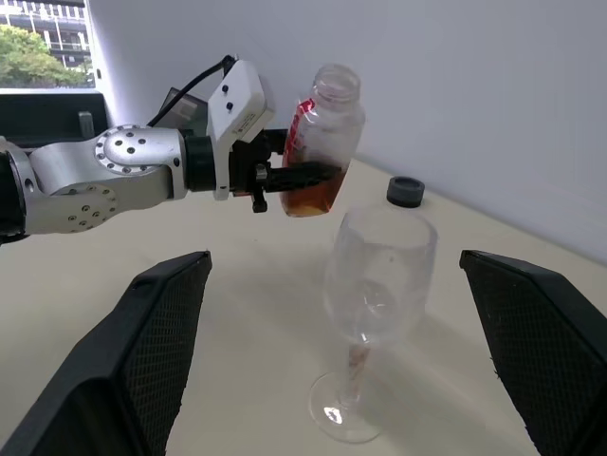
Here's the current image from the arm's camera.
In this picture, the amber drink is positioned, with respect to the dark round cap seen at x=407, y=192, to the left.
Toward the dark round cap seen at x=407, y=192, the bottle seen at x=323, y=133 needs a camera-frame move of 15.8 centimetres right, 1.7 centimetres down and 31.5 centimetres forward.
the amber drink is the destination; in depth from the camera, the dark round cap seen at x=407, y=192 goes closer
